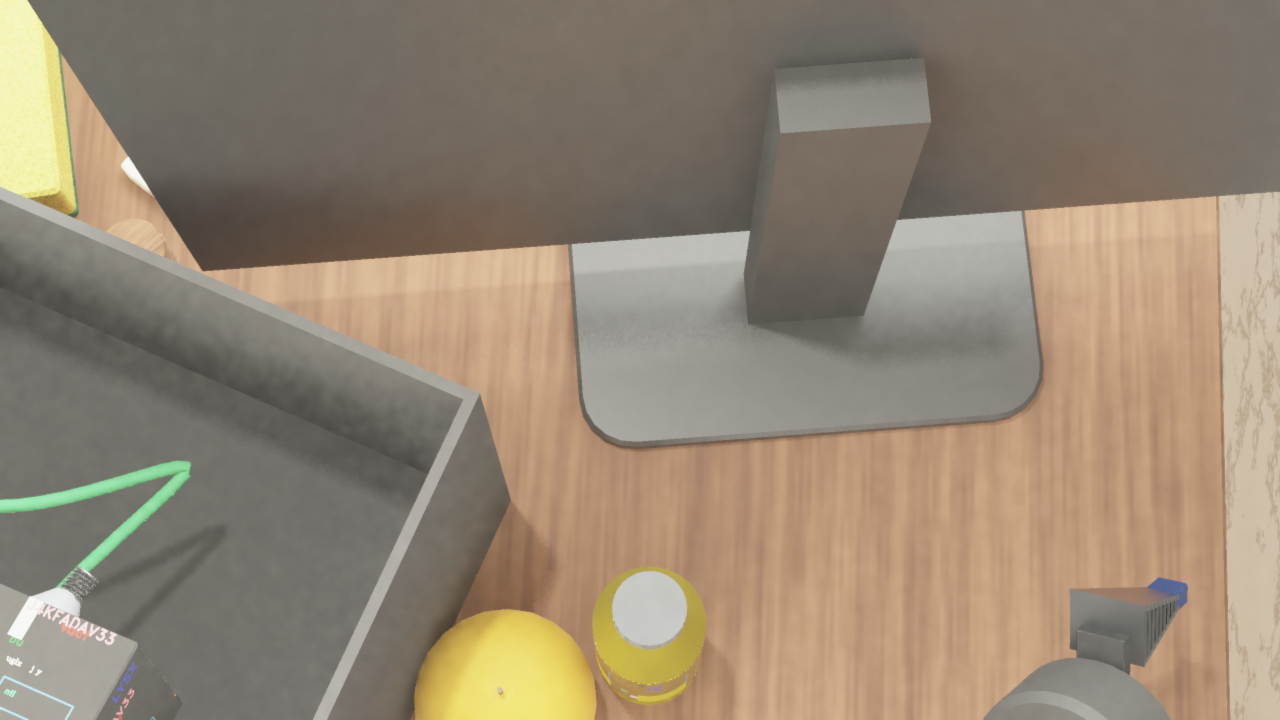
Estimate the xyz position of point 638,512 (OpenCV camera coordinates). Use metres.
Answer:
(-0.001, 0.072, 1.108)

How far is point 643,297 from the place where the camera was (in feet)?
3.684

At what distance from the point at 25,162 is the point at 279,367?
0.194 metres

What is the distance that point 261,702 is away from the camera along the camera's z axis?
1.084 meters

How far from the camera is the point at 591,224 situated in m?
1.036

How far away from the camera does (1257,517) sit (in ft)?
4.353

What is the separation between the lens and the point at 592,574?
1.101m

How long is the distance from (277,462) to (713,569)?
8.30 inches

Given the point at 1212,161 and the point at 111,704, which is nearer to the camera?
the point at 111,704

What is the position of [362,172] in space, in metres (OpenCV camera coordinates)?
(-0.111, -0.075, 0.945)

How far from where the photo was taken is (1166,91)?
0.925 metres

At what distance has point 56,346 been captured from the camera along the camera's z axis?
1.125 meters

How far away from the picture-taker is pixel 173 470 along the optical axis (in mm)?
1011

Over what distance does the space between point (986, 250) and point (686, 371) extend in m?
0.155

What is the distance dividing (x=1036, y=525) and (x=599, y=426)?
210 millimetres

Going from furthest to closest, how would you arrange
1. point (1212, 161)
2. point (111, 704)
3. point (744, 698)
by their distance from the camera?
point (744, 698) > point (1212, 161) > point (111, 704)

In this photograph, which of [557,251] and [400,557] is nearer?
[400,557]

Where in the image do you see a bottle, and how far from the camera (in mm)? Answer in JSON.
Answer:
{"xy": [649, 634], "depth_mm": 947}
